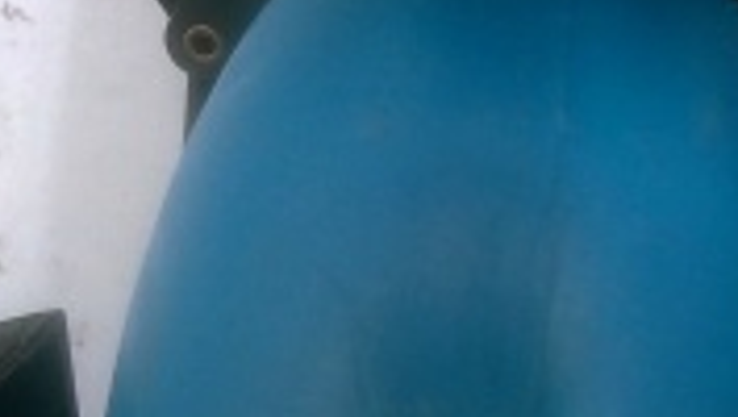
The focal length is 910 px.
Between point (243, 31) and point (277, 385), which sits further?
point (243, 31)

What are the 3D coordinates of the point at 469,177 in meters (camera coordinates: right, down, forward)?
(0.010, -0.003, 0.090)

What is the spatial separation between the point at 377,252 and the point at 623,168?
27mm

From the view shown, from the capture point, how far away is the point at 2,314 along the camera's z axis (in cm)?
34.1

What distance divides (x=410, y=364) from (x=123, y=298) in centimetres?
27.6

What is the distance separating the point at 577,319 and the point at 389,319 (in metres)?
0.018

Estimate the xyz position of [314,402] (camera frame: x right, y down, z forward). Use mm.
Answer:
(-5, 19, 88)

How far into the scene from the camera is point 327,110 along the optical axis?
96mm

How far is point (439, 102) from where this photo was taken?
0.305 feet

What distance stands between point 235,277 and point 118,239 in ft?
0.833

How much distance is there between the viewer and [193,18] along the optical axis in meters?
0.120

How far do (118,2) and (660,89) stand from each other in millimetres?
259

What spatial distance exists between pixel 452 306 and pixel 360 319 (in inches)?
0.40

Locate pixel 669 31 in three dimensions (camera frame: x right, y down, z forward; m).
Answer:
(0.033, -0.019, 0.101)

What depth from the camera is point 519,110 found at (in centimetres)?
9.2

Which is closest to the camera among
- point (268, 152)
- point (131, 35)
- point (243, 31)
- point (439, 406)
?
point (439, 406)

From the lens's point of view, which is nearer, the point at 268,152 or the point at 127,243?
the point at 268,152

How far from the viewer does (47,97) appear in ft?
1.072

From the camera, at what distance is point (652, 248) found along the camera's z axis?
9.1 centimetres

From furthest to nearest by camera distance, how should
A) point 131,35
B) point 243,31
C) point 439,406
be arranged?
point 131,35 → point 243,31 → point 439,406

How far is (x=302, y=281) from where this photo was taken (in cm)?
9.1

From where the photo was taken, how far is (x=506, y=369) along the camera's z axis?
7.5cm

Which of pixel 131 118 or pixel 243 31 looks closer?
pixel 243 31
